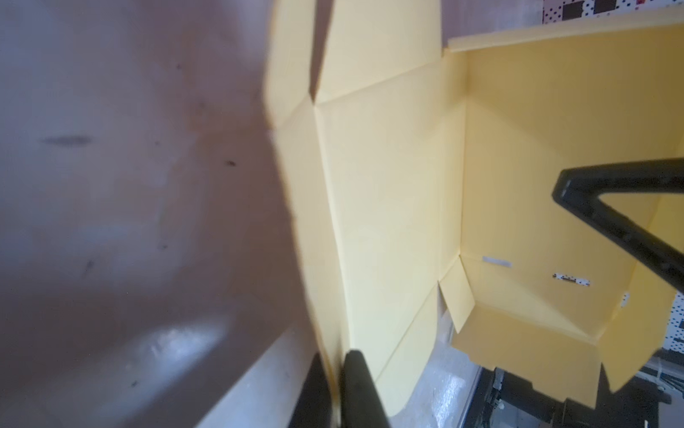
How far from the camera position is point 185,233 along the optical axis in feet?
0.24

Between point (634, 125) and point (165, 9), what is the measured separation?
0.21 metres

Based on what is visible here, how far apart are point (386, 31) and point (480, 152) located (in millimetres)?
133

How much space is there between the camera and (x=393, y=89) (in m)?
0.11

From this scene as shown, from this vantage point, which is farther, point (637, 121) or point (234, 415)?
point (637, 121)

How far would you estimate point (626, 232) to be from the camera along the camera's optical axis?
0.12 m

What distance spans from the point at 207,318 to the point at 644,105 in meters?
0.22

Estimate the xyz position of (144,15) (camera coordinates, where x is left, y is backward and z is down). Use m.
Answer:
(0.042, -0.059, -0.039)

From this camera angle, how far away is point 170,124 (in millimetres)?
66

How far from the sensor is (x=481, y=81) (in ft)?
0.60

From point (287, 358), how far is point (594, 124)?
0.19 meters

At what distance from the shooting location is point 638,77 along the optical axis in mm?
143

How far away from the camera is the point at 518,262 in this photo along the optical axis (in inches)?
8.87

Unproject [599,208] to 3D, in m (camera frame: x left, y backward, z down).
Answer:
(-0.111, -0.126, -0.002)

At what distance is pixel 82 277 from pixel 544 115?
21.7 cm

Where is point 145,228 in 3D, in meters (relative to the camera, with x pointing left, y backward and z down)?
(0.046, -0.067, 0.003)

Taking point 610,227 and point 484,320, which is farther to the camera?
point 484,320

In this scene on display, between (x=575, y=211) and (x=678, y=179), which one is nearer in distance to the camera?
(x=678, y=179)

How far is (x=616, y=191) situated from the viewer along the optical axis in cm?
12.0

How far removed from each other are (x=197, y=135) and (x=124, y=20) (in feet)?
0.08

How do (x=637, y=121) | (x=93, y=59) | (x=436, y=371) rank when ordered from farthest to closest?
(x=436, y=371) > (x=637, y=121) > (x=93, y=59)

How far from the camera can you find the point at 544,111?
170 millimetres

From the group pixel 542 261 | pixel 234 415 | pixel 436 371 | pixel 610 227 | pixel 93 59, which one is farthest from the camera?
pixel 436 371
